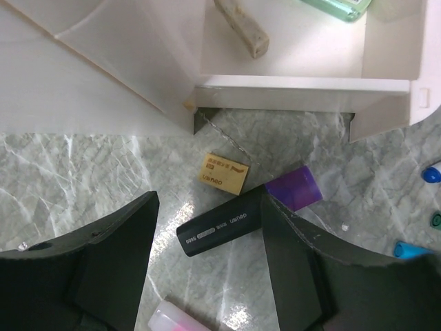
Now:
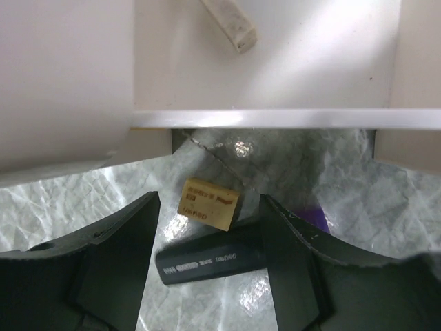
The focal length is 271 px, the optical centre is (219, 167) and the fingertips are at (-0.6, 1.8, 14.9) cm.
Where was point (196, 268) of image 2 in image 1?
[213, 233]
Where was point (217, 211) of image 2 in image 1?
[231, 178]
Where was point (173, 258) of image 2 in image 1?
[194, 228]
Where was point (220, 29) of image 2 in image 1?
[242, 41]
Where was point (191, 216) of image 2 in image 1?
[209, 182]
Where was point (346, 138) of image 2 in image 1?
[329, 126]
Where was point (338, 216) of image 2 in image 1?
[324, 186]
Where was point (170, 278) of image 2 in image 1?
[190, 248]
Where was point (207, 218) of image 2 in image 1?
[222, 183]
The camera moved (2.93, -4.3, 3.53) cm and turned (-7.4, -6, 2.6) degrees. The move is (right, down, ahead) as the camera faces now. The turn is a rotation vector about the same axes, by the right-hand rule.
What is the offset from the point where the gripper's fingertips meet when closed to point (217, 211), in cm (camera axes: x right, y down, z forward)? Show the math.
Same point in image 1: (231, 178)
Lens distortion: small
With the camera's turn undone = (231, 178) rotated by (7.4, 6, -2.6) degrees = (259, 142)
Disparity in y = 142 - 211 = -69 px
Pixels from centre = 142 - 167 = -25 px
Depth = (focal length * move down - pixels from centre * move ahead) / disparity = (271 * (-4.3) - (-25) * 3.53) / (-69) = (-1165.3 - (-88.25)) / (-69) = -1077.05 / (-69) = 15.6 cm
Right of the camera = (x - centre x) * depth / focal length = (217 - 219) * 15.6 / 271 = -0.1 cm
Down from the camera = (y - centre y) * depth / focal length = (211 - 167) * 15.6 / 271 = 2.5 cm
Offset = (right, down, depth) - fingertips = (-0.1, 2.5, 15.6) - (-0.6, 1.8, 14.9) = (0.5, 0.7, 0.7) cm
Is that point where the fingertips would close? maybe
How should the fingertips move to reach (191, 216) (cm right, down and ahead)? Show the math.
Same point in image 1: (209, 182)
Lens distortion: small
With the camera's turn undone = (209, 182) rotated by (7.4, 6, -2.6) degrees = (237, 147)
Disparity in y = 147 - 216 = -69 px
Pixels from centre = 147 - 167 = -20 px
Depth = (focal length * move down - pixels from centre * move ahead) / disparity = (271 * (-4.3) - (-20) * 3.53) / (-69) = (-1165.3 - (-70.6)) / (-69) = -1094.7 / (-69) = 15.9 cm
Right of the camera = (x - centre x) * depth / focal length = (191 - 219) * 15.9 / 271 = -1.6 cm
Down from the camera = (y - centre y) * depth / focal length = (216 - 167) * 15.9 / 271 = 2.9 cm
Offset = (right, down, depth) - fingertips = (-1.6, 2.9, 15.9) - (-0.6, 1.8, 14.9) = (-1.0, 1.1, 1.0) cm
Is that point where the fingertips would close? maybe
